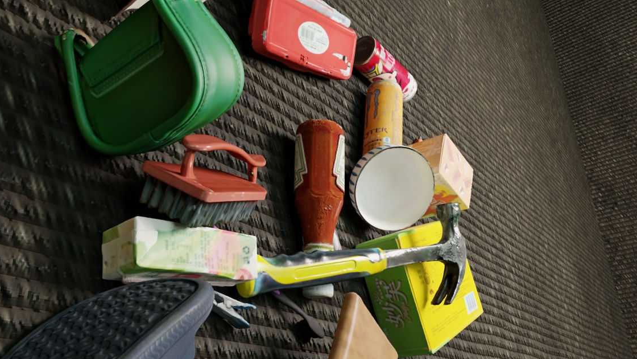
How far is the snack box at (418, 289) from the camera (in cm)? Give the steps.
Edges: (397, 231), (434, 353)
Physical span ≈ 18.2 cm
Apparent span = √((434 - 397)² + (353 - 231)²) = 127 px
Focal length ≈ 520 px
Depth = focal length × physical span / apparent span = 520 × 18.2 / 127 = 74.5 cm
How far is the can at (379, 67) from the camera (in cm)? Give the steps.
Edges: (355, 47), (415, 93)
Physical span ≈ 12.4 cm
Apparent span = √((415 - 355)² + (93 - 47)²) = 76 px
Depth = focal length × physical span / apparent span = 520 × 12.4 / 76 = 84.8 cm
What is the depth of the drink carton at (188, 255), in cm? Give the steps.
Edges: (101, 247), (256, 253)
Physical span ≈ 13.0 cm
Apparent span = √((256 - 101)² + (253 - 247)²) = 155 px
Depth = focal length × physical span / apparent span = 520 × 13.0 / 155 = 43.6 cm
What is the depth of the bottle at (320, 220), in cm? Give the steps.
Edges: (319, 119), (319, 298)
Physical span ≈ 20.7 cm
Apparent span = 298 - 119 = 179 px
Depth = focal length × physical span / apparent span = 520 × 20.7 / 179 = 60.1 cm
